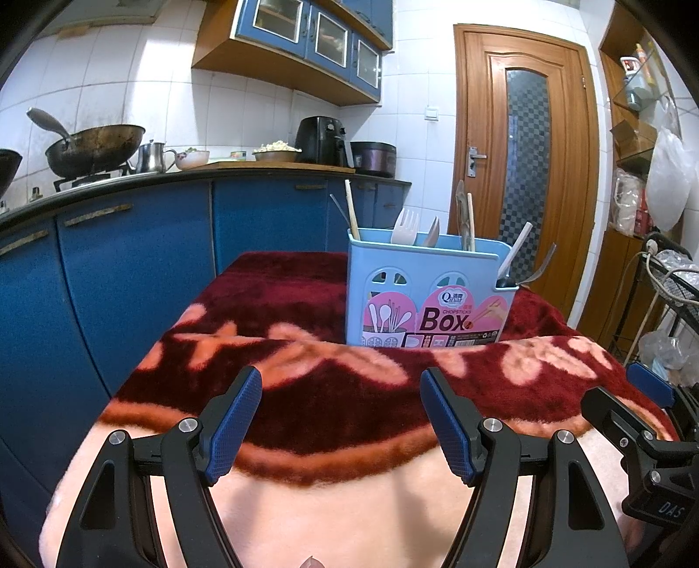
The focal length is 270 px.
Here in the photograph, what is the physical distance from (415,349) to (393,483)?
0.494 feet

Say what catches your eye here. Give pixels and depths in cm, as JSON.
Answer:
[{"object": "counter", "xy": [131, 184], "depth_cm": 37.1}, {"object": "light blue utensil box", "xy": [426, 292], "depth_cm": 24.5}]

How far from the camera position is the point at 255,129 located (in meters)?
1.089

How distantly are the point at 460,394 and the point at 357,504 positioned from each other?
0.126 m

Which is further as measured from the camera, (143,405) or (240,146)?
(240,146)

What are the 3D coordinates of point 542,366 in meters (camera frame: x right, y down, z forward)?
(0.218, 0.074, 0.230)

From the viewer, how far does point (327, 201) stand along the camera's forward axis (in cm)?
94.5

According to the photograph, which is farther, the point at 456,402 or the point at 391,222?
the point at 391,222

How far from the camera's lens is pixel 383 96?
4.435 ft

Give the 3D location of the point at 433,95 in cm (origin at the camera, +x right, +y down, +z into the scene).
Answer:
(53.1, -120.6, 119.9)

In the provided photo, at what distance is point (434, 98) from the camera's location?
120.6 cm

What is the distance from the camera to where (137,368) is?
19.9 centimetres

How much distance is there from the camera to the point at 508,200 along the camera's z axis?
1.218m

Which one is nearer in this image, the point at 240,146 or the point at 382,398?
the point at 382,398

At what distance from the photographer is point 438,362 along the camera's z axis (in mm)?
244

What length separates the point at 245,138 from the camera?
3.501 feet

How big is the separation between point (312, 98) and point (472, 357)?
1673mm

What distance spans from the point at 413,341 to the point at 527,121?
5.112 ft
